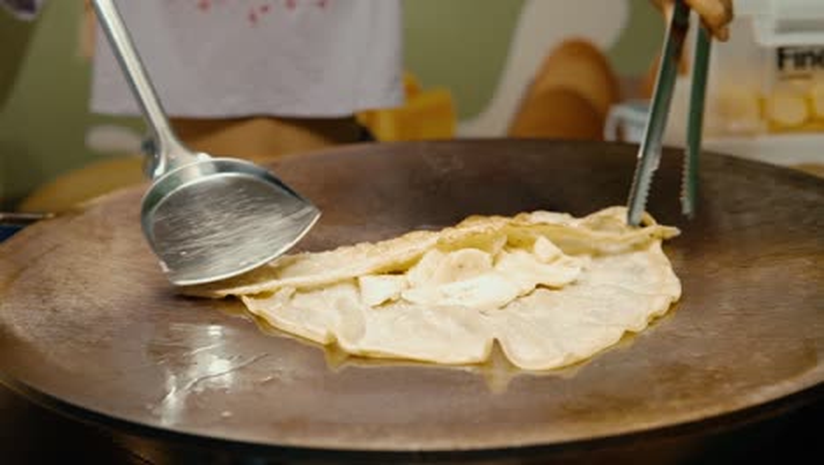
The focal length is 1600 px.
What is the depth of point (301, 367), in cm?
90.7
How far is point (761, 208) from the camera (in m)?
1.12
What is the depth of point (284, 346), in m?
0.94
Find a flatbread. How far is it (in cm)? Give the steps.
Location: (472, 291)
Endpoints: (183, 291), (676, 277)
Apparent size = √((676 - 183)² + (291 - 277)²) = 493 px
True size ≈ 31.0 cm
Depth = focal length × true size / apparent size = 1600 × 31.0 / 493 = 100.6 cm
